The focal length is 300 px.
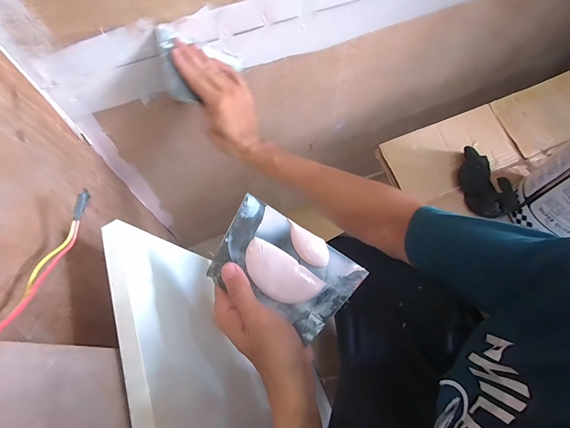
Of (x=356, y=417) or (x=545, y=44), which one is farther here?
(x=545, y=44)

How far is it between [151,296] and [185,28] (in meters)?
0.353

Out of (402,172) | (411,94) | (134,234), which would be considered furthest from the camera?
(411,94)

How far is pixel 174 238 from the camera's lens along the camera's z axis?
83.1 centimetres

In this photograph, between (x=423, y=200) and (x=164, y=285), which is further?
(x=423, y=200)

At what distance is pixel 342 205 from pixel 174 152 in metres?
0.360

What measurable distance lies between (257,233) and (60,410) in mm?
189

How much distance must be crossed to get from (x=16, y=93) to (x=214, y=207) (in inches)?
19.05

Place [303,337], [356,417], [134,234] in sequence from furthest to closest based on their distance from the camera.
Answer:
[356,417], [134,234], [303,337]

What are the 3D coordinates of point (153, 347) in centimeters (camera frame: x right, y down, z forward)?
(-11.7, 11.9, 26.8)

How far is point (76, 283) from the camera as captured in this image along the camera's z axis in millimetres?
319

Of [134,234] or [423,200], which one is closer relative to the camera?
[134,234]

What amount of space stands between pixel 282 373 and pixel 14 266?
234mm

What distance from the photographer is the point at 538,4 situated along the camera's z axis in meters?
0.683

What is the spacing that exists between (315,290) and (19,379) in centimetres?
21.6

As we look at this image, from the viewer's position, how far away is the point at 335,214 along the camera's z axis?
0.427 m

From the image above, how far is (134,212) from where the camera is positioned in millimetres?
606

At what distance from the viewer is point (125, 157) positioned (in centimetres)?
55.0

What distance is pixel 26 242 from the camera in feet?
0.874

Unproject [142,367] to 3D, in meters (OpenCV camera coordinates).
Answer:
(-0.118, 0.127, 0.249)

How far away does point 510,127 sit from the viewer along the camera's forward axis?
0.632 metres

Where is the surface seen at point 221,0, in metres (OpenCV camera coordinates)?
(-0.086, -0.287, 0.404)

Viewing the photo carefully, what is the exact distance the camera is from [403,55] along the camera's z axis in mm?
627
